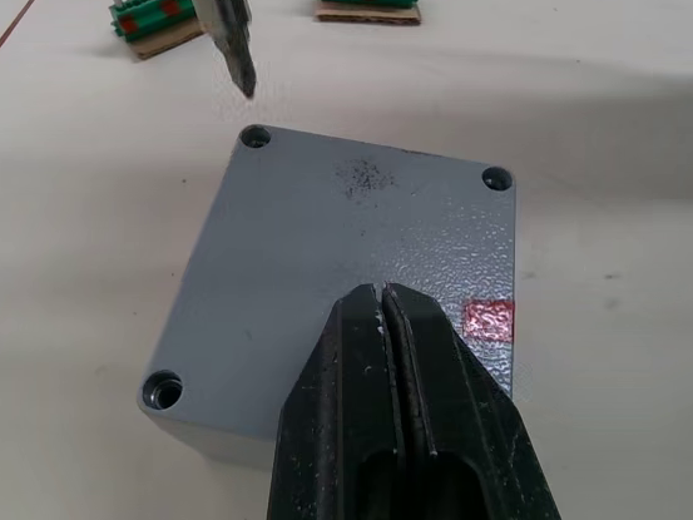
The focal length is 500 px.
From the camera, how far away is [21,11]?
229 millimetres

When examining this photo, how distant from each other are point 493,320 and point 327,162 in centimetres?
5.3

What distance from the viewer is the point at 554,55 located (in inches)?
9.11

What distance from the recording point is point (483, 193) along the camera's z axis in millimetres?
119

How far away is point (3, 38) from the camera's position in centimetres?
22.0

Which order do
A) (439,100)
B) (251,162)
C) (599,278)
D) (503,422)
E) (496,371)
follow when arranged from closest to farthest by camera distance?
1. (503,422)
2. (496,371)
3. (251,162)
4. (599,278)
5. (439,100)

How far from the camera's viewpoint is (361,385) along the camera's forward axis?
66mm

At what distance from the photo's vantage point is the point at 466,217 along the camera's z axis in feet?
0.379

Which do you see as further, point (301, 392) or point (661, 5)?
point (661, 5)

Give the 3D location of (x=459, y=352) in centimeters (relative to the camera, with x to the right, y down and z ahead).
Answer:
(1.6, 1.3, 7.1)

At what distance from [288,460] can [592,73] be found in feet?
0.763

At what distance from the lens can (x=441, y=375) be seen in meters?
0.067

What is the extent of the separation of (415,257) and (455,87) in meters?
0.134

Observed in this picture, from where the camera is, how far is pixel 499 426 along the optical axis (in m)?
0.062

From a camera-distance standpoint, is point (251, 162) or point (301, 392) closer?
point (301, 392)

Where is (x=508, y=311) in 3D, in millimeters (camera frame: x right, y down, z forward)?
(34, 11, 104)

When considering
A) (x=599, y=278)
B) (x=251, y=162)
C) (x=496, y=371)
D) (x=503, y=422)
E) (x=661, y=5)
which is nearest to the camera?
(x=503, y=422)

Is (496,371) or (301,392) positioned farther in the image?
(496,371)

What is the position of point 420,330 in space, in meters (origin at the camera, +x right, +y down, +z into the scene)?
(0.011, 0.011, 0.076)

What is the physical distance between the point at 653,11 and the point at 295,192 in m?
0.246

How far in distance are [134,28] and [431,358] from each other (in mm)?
207

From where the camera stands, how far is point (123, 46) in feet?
0.720

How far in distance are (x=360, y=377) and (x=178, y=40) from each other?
8.07 inches
